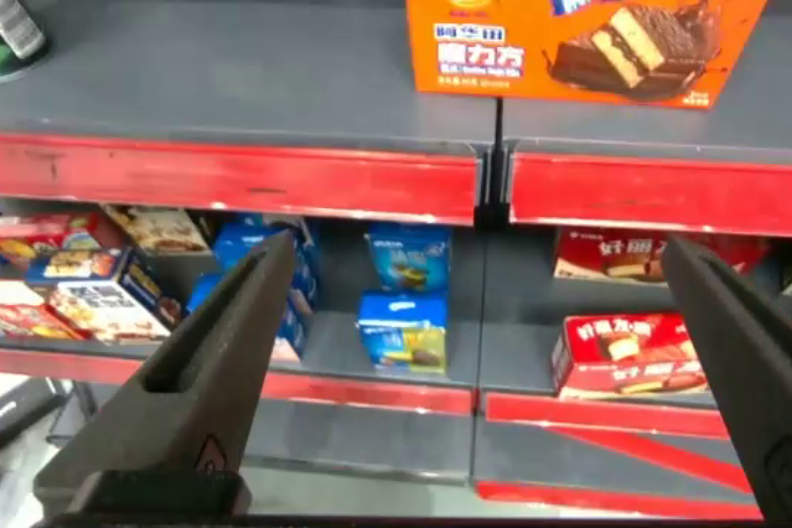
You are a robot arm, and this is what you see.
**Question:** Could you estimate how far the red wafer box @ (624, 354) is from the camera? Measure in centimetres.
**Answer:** 53.1 centimetres

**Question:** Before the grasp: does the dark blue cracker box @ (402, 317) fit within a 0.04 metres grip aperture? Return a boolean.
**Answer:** false

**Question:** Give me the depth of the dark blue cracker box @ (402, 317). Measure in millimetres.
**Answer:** 539 millimetres

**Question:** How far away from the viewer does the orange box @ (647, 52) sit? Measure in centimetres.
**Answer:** 27.2 centimetres

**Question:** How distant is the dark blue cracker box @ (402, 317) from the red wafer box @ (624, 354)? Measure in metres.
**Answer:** 0.252 metres

